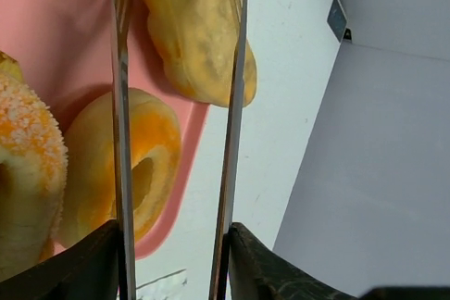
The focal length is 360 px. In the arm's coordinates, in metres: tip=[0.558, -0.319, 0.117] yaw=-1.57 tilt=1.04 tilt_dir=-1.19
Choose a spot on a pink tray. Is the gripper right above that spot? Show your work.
Pink tray: at (46, 28)
Spot straight below the gripper: (87, 193)
Error right in the picture ≈ 0.020 m (measured parallel to the ground, though from here the point appears left of the landing spot)
Error up in the picture ≈ 0.068 m
Picture right, in the arm's axes = (cos(yaw), sin(yaw)) = (cos(-1.57), sin(-1.57)) = (0.001, -1.000)
Picture up, in the arm's axes = (-sin(yaw), cos(yaw)) = (1.000, 0.001)
Move = error right * picture right + error up * picture up = 0.020 * (0.001, -1.000) + 0.068 * (1.000, 0.001) = (0.068, -0.020) m
Goal = tip + move = (0.558, -0.319) + (0.068, -0.020) = (0.626, -0.339) m
Length of the move = sqrt(0.068^2 + (-0.020)^2) = 0.071 m
Lined up (within 0.02 m)? 0.071 >= 0.02, so no
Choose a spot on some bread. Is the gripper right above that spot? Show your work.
Bread: at (196, 30)
Spot straight below the gripper: (87, 193)
Error right in the picture ≈ 0.087 m
Error up in the picture ≈ 0.061 m
Picture right, in the arm's axes = (cos(yaw), sin(yaw)) = (cos(-1.57), sin(-1.57)) = (0.001, -1.000)
Picture up, in the arm's axes = (-sin(yaw), cos(yaw)) = (1.000, 0.001)
Move = error right * picture right + error up * picture up = 0.087 * (0.001, -1.000) + 0.061 * (1.000, 0.001) = (0.061, -0.087) m
Goal = tip + move = (0.558, -0.319) + (0.061, -0.087) = (0.619, -0.406) m
Length of the move = sqrt(0.061^2 + (-0.087)^2) = 0.106 m
Lined up (within 0.02 m)? 0.106 >= 0.02, so no
